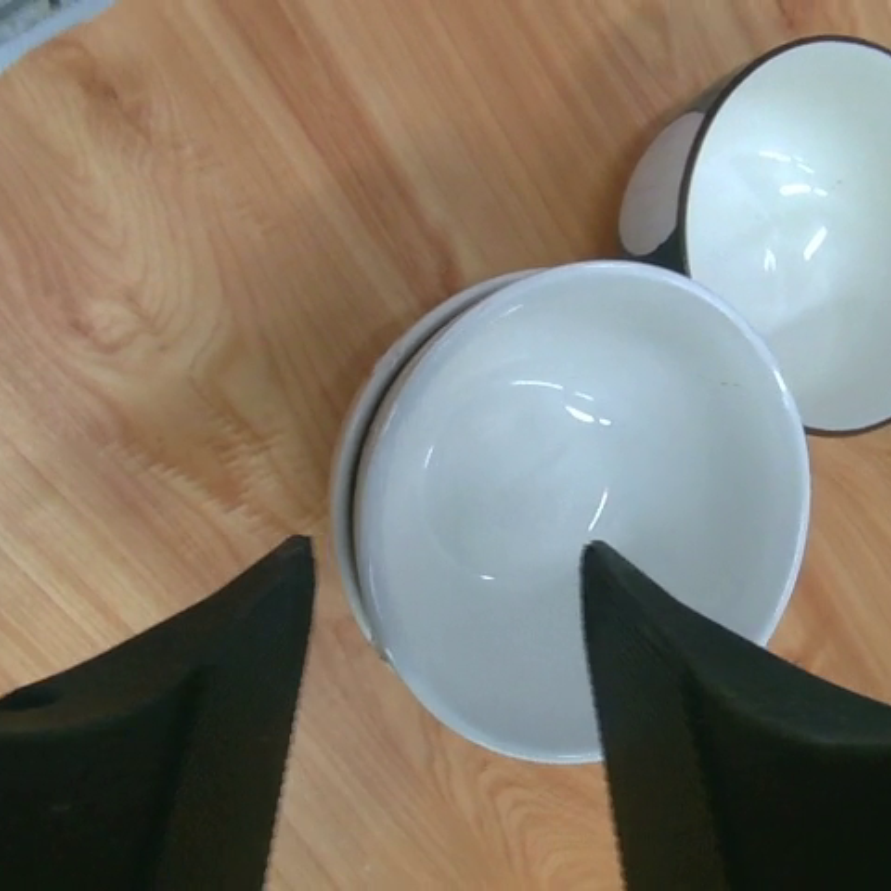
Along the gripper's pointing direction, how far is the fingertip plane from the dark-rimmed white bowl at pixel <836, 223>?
5.9 in
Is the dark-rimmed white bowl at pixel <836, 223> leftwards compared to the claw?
no
